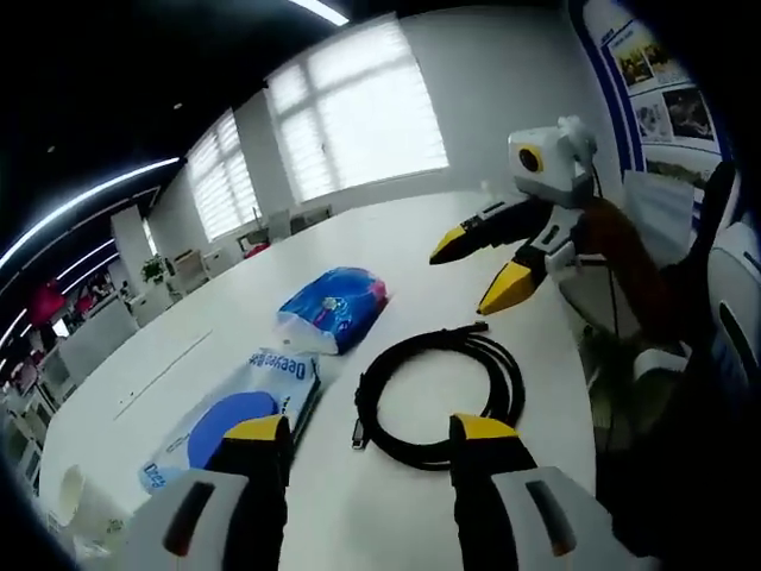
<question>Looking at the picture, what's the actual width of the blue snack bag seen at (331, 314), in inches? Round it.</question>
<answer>4 in</answer>
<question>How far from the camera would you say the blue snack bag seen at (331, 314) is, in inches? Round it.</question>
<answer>11 in</answer>
